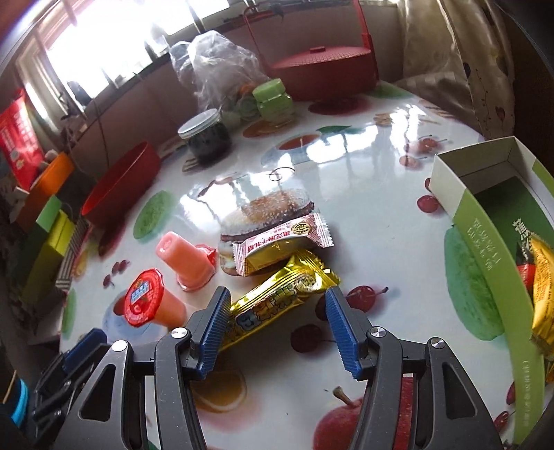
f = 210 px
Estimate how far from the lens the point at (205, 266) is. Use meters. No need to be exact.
About 0.17m
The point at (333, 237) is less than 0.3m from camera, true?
Yes
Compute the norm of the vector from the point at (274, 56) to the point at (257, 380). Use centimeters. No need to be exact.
About 60cm
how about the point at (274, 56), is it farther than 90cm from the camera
No
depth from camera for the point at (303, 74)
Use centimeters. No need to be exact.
About 28cm
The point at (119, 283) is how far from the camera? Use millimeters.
About 216mm
